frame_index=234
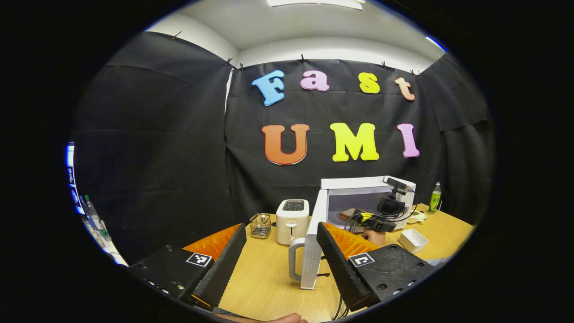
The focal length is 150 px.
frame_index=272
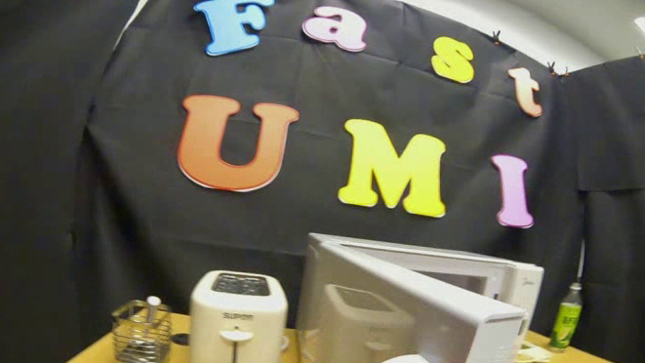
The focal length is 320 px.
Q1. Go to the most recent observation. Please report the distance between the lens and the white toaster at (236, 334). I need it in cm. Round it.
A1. 30 centimetres.

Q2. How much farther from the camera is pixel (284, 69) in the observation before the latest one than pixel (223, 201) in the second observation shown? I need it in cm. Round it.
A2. 17 centimetres.

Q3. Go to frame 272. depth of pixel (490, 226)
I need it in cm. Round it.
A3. 90 centimetres.

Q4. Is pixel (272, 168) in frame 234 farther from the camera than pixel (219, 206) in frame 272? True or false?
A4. True.

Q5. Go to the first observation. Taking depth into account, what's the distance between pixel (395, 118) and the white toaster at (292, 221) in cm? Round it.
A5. 105 centimetres.

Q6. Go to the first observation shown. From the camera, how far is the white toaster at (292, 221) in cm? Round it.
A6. 45 centimetres.

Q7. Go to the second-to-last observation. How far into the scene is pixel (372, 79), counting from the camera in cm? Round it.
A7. 81 centimetres.

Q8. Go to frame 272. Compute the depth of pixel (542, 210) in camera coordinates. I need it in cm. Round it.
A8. 96 centimetres.

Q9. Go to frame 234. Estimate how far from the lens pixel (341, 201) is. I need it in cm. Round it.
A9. 49 centimetres.

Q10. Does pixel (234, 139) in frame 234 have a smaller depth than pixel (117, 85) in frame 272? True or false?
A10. False.

